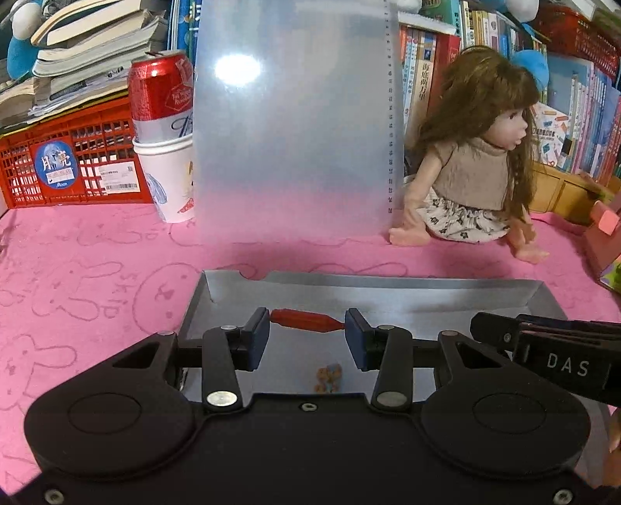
Identify the one closer to the camera: the surface at 261,163 or the surface at 154,58.
Answer: the surface at 154,58
Is there a translucent clipboard in view?
Answer: yep
Locate the shiny metal tray and estimate the distance from the camera (cm).
Answer: 408,289, 20.9 cm
The surface at 462,57 or the surface at 195,391: which one is nearer the camera?
Answer: the surface at 195,391
Point to the white cup.
Answer: 169,182
